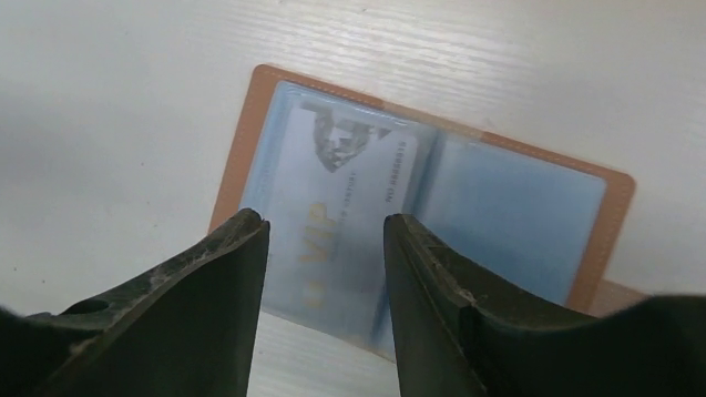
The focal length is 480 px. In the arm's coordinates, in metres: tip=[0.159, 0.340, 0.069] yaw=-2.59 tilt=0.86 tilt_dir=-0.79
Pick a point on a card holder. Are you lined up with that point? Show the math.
Card holder: pixel (344, 160)
Where the gripper would land, going straight down: (358, 204)
Error right in the picture ≈ -0.006 m
Error up in the picture ≈ 0.018 m
Picture right, in the arm's axes = (cos(yaw), sin(yaw)) = (cos(-2.59), sin(-2.59)) = (-0.852, -0.524)
Picture up, in the arm's axes = (-sin(yaw), cos(yaw)) = (0.524, -0.852)
Move = error right * picture right + error up * picture up = -0.006 * (-0.852, -0.524) + 0.018 * (0.524, -0.852) = (0.015, -0.012) m
New position = tip + move = (0.159, 0.340) + (0.015, -0.012) = (0.174, 0.328) m
Distance to move = sqrt(0.015^2 + (-0.012)^2) = 0.019 m
Lined up (within 0.02 m)? 0.019 < 0.02, so yes
